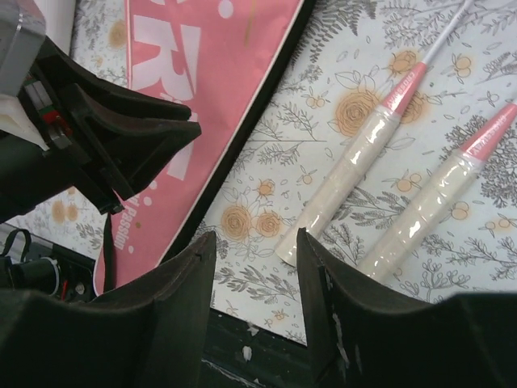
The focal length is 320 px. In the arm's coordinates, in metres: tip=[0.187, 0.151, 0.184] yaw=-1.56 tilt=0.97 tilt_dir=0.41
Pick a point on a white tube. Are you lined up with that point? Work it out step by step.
White tube: at (363, 149)
Where the gripper would land, going straight down: (348, 216)
Offset right in the picture ≈ 0.019 m
Offset up in the picture ≈ 0.060 m
Picture right, in the arm's axes = (cos(yaw), sin(yaw)) = (cos(-1.56), sin(-1.56)) = (0.011, -1.000)
Picture up, in the arm's axes = (-sin(yaw), cos(yaw)) = (1.000, 0.011)
Move = offset right × picture right + offset up × picture up = 0.019 × (0.011, -1.000) + 0.060 × (1.000, 0.011) = (0.060, -0.018) m
New position = tip + move = (0.187, 0.151) + (0.060, -0.018) = (0.247, 0.133) m
Distance to move = √(0.060² + (-0.018)²) = 0.063 m
Lined up (within 0.02 m)? 0.063 ≥ 0.02, so no
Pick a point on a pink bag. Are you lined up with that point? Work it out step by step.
Pink bag: at (214, 56)
Where the gripper would land, going straight down: (348, 216)
Offset right in the picture ≈ -0.125 m
Offset up in the picture ≈ 0.161 m
Picture right, in the arm's axes = (cos(yaw), sin(yaw)) = (cos(-1.56), sin(-1.56)) = (0.011, -1.000)
Picture up, in the arm's axes = (-sin(yaw), cos(yaw)) = (1.000, 0.011)
Move = offset right × picture right + offset up × picture up = -0.125 × (0.011, -1.000) + 0.161 × (1.000, 0.011) = (0.160, 0.127) m
New position = tip + move = (0.187, 0.151) + (0.160, 0.127) = (0.347, 0.278) m
Distance to move = √(0.160² + 0.127²) = 0.204 m
Lined up (within 0.02 m)? 0.204 ≥ 0.02, so no
